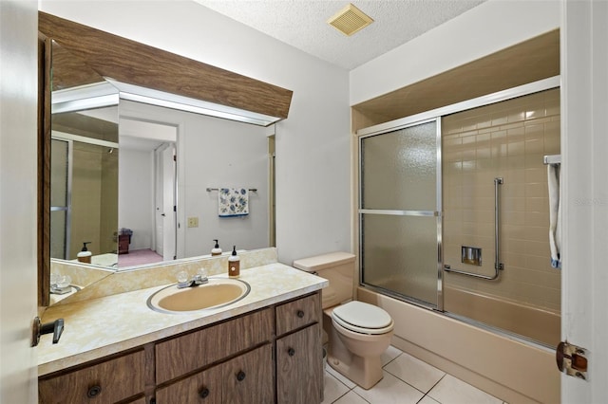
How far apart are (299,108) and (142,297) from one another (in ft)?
5.65

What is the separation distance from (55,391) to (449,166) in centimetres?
315

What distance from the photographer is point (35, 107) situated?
66 cm

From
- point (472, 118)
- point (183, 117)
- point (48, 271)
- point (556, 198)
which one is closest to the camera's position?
point (48, 271)

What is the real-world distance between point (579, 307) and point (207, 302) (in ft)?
5.02

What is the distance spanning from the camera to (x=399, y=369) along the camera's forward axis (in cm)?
195

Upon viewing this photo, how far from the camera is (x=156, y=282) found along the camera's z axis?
1.50 m

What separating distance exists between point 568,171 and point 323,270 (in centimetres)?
173

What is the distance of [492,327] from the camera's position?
1760mm

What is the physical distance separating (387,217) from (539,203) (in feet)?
4.13

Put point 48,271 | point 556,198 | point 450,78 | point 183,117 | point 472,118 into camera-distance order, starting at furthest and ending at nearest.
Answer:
point 472,118 → point 450,78 → point 183,117 → point 556,198 → point 48,271

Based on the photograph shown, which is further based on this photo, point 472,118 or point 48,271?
point 472,118

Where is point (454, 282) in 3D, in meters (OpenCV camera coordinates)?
(1.55, 0.82, 2.64)

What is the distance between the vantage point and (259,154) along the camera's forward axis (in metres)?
1.98

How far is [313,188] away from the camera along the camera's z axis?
2.26 m

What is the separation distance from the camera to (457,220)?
2.66m

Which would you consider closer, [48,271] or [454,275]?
[48,271]

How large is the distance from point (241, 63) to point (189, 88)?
1.73 ft

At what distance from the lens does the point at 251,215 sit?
1.94 metres

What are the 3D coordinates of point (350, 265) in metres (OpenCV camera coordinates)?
(0.40, 0.55, 2.25)

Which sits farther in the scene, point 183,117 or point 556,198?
point 183,117

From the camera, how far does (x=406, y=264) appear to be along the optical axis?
90.2 inches

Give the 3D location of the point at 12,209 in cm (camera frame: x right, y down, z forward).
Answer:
(-54, 1, 47)
